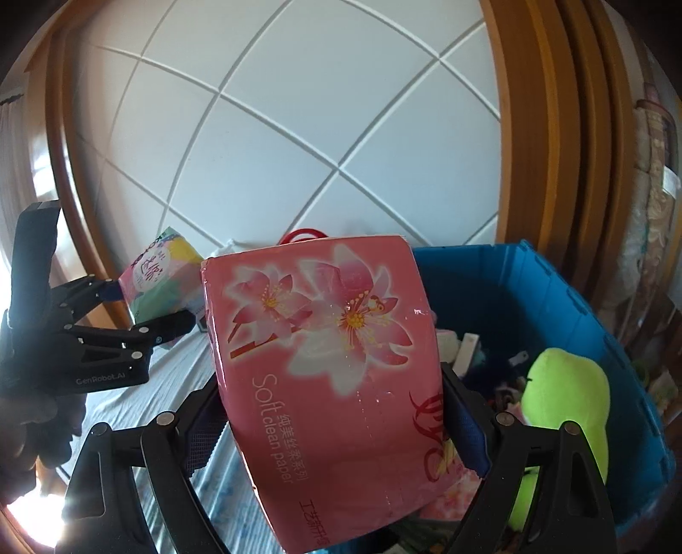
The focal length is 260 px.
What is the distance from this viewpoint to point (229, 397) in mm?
81

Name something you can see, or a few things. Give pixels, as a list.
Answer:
- lime-green plush toy [567, 392]

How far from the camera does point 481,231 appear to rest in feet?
2.25

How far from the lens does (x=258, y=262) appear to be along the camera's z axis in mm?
94

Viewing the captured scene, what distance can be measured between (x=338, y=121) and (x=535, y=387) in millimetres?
679

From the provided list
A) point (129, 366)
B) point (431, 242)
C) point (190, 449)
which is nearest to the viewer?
point (190, 449)

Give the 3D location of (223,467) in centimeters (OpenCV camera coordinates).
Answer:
(-24.8, 38.6, 44.5)

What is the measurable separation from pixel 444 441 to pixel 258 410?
74 mm

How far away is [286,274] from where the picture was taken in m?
0.09

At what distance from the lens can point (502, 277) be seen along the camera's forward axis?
51.8cm

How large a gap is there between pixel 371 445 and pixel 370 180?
2.221 feet

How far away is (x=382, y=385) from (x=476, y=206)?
733 mm

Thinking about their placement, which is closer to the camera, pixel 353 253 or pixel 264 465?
pixel 264 465

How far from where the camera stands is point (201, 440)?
7.1cm

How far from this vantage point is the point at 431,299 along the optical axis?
1.823 feet

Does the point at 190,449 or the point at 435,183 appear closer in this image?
the point at 190,449

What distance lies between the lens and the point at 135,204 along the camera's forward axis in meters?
0.75

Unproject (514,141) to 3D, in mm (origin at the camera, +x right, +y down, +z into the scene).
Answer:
(412, -347, 431)
